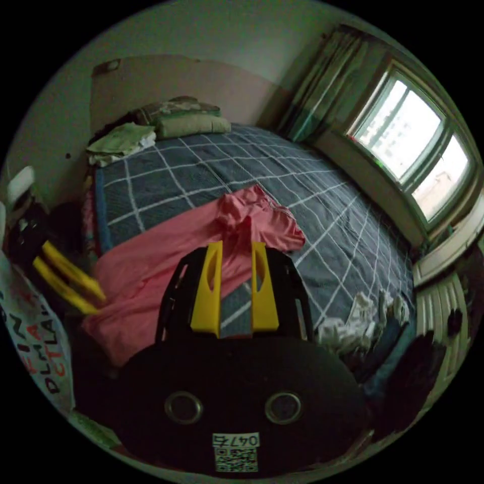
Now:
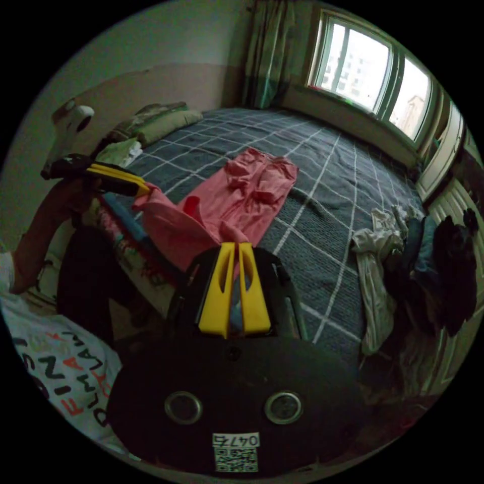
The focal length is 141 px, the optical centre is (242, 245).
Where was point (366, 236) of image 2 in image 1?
[334, 330]
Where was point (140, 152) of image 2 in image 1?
[152, 144]
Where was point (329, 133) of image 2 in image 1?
[348, 190]
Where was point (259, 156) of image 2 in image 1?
[262, 198]
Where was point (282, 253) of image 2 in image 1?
[233, 325]
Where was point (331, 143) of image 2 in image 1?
[346, 203]
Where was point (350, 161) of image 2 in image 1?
[357, 227]
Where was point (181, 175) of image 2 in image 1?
[172, 191]
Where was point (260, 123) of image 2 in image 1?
[284, 157]
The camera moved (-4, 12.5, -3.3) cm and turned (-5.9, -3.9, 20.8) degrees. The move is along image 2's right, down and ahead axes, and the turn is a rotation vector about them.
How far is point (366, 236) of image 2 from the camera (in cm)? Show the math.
In image 1: (334, 330)
Lens distortion: too large to triangulate
Depth by eye ≈ 33.9 cm
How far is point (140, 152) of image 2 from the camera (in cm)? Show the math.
In image 1: (152, 144)
Lens distortion: too large to triangulate
Depth by eye ≈ 55.4 cm
